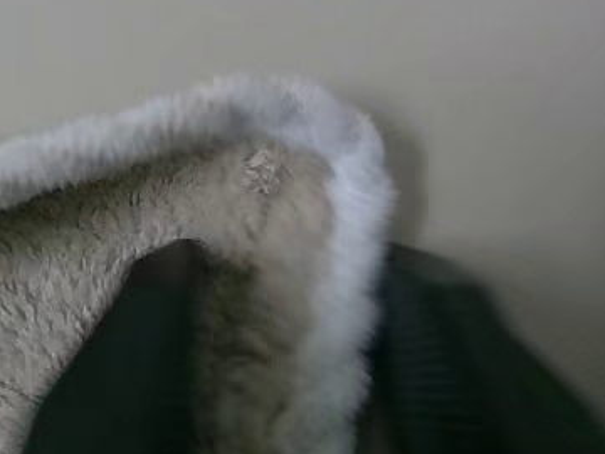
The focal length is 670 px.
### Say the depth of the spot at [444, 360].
7 cm

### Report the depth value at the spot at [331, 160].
9 cm

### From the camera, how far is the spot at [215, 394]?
8 cm

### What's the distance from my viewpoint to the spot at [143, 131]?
9 cm

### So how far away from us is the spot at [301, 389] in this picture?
9 cm

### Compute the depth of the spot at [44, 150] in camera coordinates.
8 cm

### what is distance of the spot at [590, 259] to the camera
10 cm

